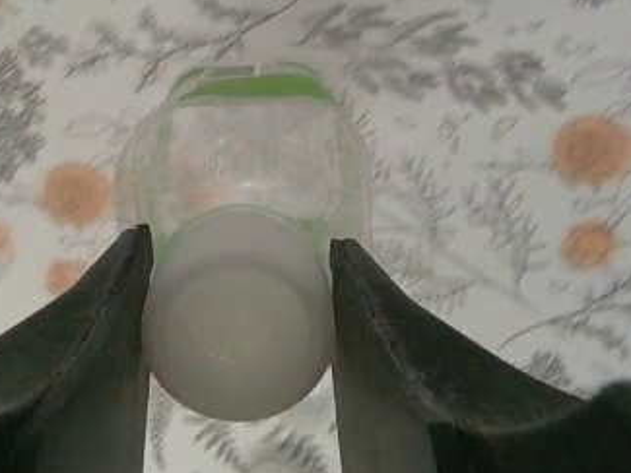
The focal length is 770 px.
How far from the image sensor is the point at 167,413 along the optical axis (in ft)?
1.136

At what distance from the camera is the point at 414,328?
99 mm

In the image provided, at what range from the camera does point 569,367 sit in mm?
331

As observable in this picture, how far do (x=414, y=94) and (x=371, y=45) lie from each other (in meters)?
0.026

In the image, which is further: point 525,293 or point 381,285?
point 525,293

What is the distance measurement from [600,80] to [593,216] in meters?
0.055

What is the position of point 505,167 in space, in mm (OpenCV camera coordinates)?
(77, -28, 315)

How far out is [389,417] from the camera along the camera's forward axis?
0.276 feet

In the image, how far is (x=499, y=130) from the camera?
312 mm

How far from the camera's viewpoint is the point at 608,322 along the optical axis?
326mm

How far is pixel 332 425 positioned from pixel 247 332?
0.227 m

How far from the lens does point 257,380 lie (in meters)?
0.129

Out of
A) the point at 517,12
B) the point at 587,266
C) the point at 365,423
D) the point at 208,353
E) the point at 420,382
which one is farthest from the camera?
the point at 587,266

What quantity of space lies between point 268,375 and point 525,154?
8.43 inches

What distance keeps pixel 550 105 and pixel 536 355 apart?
10.4cm

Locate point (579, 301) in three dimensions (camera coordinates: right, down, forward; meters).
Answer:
(0.107, 0.026, 0.325)

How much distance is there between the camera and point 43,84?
31.7 cm

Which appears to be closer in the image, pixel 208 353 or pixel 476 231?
pixel 208 353

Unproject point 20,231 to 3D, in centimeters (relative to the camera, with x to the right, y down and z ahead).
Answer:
(-13.1, -0.2, 33.2)

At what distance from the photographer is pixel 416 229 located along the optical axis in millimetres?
322

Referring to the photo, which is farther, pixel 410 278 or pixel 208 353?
pixel 410 278

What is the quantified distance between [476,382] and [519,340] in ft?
0.852

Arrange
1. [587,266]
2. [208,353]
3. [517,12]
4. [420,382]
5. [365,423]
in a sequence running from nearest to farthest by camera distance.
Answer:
[420,382] → [365,423] → [208,353] → [517,12] → [587,266]
